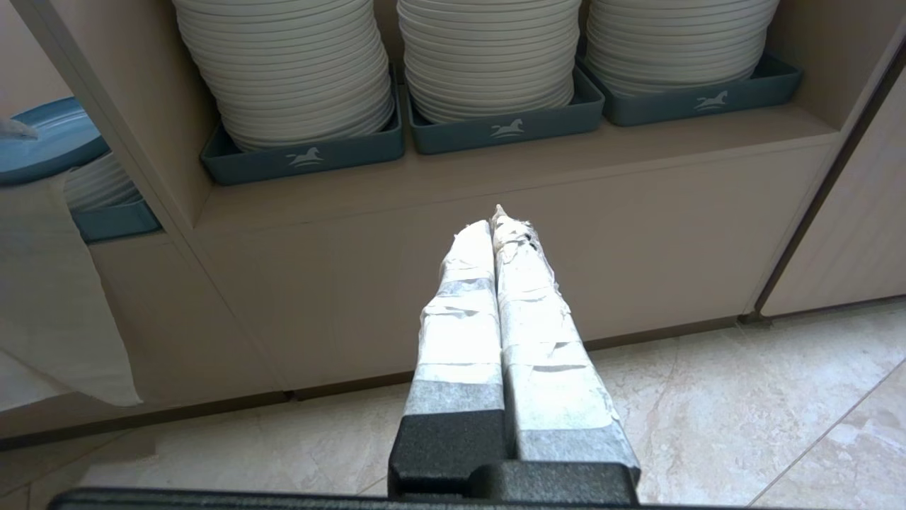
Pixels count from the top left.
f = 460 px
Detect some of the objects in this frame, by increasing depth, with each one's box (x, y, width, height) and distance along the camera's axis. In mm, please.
- white plate: [178, 0, 192, 38]; 491 mm
- blue tray: [71, 199, 90, 45]; 521 mm
- blue plate: [0, 98, 109, 88]; 565 mm
- blue tray: [200, 67, 205, 119]; 574 mm
- blue tray: [408, 67, 196, 87]; 582 mm
- white cloth: [0, 174, 142, 235]; 587 mm
- blue tray: [576, 54, 227, 72]; 588 mm

